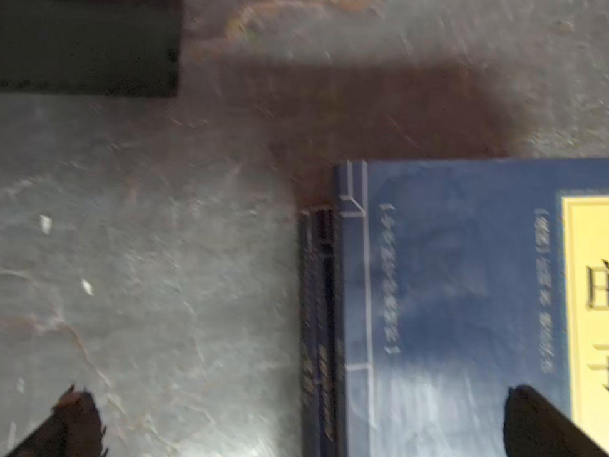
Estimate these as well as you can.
Moving forward 4cm along where it's aimed, does the hand stay short of the book at [514, 269]? Answer yes or no.
=> yes
How far is the book at [514, 269] displaced sideways from the gripper fingers (centimetres)? Round it.
=> 8 to the right
